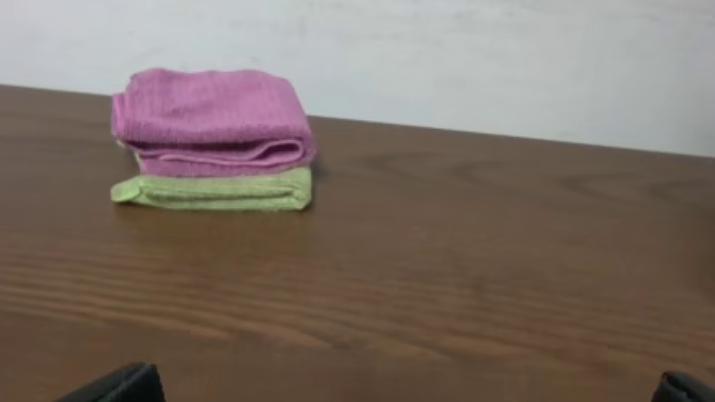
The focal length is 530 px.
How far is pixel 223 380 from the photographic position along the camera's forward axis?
0.30 m

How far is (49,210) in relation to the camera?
438 millimetres

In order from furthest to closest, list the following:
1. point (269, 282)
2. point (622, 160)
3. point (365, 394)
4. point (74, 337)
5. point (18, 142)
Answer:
point (622, 160)
point (18, 142)
point (269, 282)
point (74, 337)
point (365, 394)

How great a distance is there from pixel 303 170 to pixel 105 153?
205 mm

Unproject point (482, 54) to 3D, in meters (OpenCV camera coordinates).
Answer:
(0.142, -0.165, 0.589)

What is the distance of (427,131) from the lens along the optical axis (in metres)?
0.61

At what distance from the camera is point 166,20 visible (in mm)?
605

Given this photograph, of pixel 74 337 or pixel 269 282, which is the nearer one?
pixel 74 337

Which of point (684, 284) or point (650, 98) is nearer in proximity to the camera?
point (684, 284)

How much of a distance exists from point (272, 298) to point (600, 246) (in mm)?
272

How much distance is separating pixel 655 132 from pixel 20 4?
742 millimetres

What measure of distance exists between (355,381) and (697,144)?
551mm

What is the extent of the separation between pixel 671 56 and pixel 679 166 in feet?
0.41

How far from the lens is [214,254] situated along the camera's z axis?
0.40 meters

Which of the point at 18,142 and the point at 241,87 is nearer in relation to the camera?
the point at 241,87

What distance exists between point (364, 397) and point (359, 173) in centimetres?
26.1

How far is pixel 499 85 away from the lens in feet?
1.98

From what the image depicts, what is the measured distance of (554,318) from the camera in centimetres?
35.5

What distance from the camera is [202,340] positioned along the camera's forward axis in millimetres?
328

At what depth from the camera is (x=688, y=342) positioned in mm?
339

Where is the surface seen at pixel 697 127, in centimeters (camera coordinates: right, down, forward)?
(41.3, -8.9, 60.6)

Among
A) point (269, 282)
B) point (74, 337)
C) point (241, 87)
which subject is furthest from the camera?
point (241, 87)

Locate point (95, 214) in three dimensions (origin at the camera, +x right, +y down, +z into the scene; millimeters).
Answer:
(-206, 11, 436)
